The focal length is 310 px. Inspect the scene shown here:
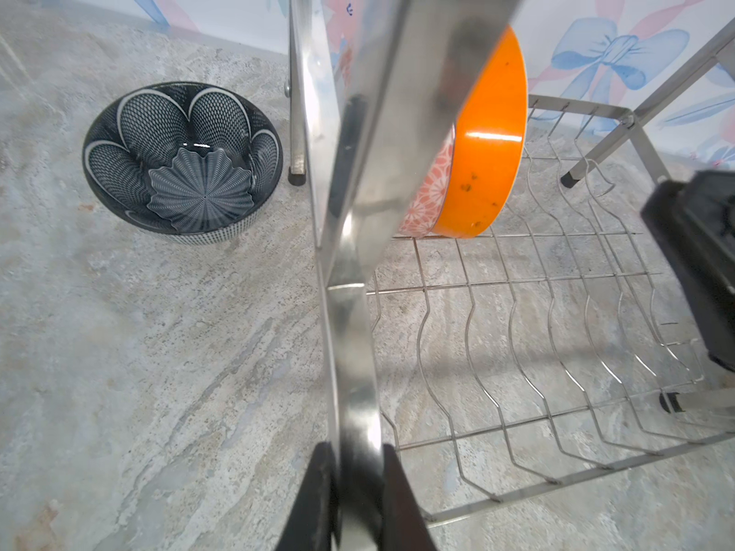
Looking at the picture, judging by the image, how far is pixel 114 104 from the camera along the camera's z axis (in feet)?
0.643

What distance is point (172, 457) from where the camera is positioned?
179mm

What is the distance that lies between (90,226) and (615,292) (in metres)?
0.466

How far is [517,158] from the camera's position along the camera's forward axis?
0.147 m

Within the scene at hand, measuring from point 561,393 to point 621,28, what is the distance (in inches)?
14.65

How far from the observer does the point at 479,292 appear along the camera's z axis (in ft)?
0.914

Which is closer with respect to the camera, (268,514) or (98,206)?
(268,514)

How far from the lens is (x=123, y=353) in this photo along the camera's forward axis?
0.636ft

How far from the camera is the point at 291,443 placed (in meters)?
0.197

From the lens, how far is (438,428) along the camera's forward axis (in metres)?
0.224

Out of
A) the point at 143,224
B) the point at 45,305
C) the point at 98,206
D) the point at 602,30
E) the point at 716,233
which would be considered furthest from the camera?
the point at 602,30

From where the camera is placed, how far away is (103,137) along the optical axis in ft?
0.627

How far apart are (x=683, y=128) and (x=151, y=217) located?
0.658 metres

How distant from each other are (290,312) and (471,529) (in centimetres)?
18.5

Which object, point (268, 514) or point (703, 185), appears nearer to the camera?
point (703, 185)

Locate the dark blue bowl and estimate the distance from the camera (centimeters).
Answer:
(183, 157), 23.6 centimeters

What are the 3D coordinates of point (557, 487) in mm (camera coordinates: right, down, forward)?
(140, 146, 227)

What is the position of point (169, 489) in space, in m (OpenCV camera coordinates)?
(-0.115, 0.116, 0.173)
